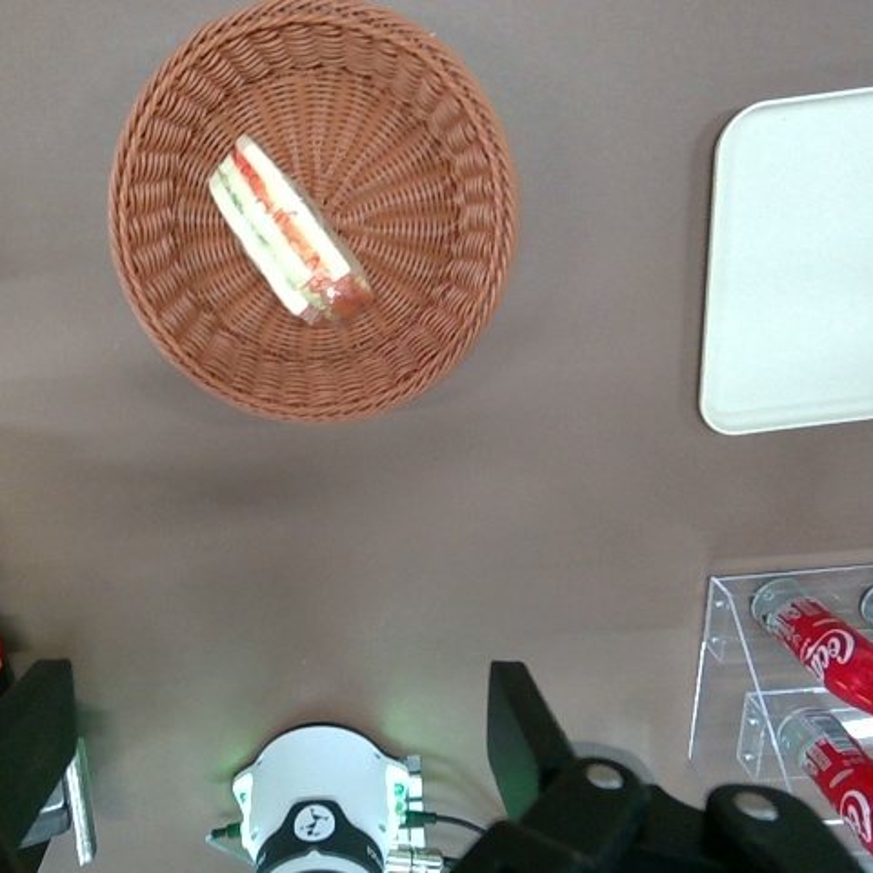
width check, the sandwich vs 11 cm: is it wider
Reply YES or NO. NO
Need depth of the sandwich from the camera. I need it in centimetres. 46.7 cm
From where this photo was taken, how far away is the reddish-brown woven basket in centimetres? 56.4 cm
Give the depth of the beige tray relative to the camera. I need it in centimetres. 56.7 cm
